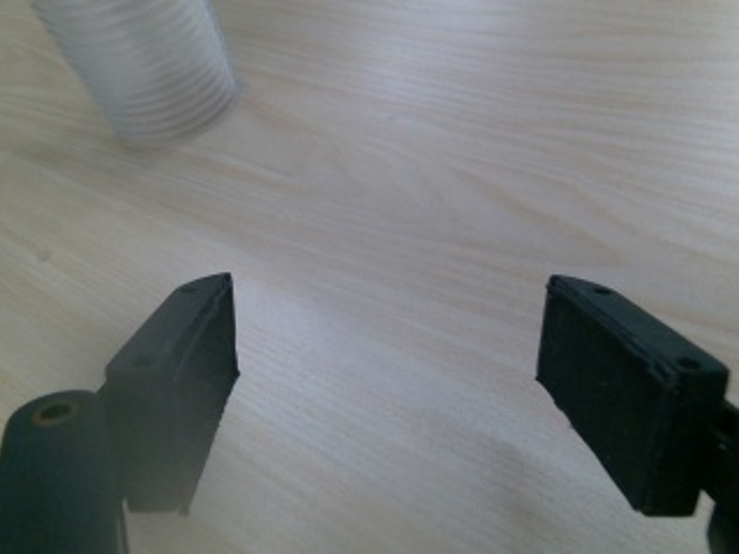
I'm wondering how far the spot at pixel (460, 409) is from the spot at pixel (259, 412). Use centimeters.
6.0cm
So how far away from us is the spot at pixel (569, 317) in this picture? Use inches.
3.7in
